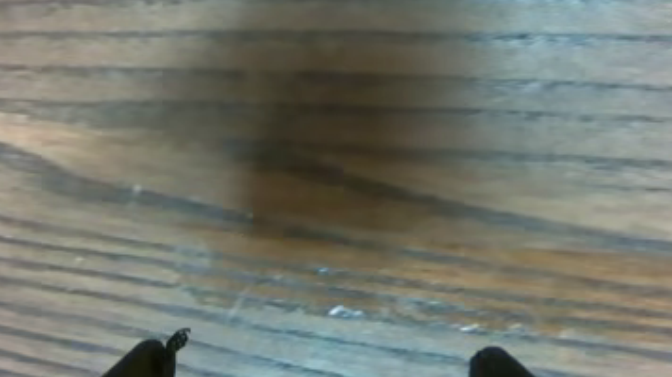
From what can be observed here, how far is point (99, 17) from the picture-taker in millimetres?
119

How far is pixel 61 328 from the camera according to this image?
5.26 inches

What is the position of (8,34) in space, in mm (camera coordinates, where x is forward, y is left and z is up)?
(122, 66, 31)

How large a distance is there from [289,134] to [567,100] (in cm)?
5.3

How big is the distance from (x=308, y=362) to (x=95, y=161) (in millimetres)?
60

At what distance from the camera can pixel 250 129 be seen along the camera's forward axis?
0.395 ft

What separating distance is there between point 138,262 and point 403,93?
65 mm

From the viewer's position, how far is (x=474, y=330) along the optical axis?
124mm

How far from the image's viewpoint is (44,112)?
124 millimetres

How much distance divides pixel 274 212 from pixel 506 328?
0.170 feet

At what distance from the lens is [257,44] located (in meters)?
0.117

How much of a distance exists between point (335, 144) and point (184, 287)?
1.73 inches

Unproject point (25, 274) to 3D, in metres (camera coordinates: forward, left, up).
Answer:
(0.132, 0.066, -0.018)

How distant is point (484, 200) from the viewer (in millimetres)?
119

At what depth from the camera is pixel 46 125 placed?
0.125 m

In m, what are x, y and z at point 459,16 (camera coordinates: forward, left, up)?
(0.112, -0.023, 0.032)

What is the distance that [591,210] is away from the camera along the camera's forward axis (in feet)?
0.383
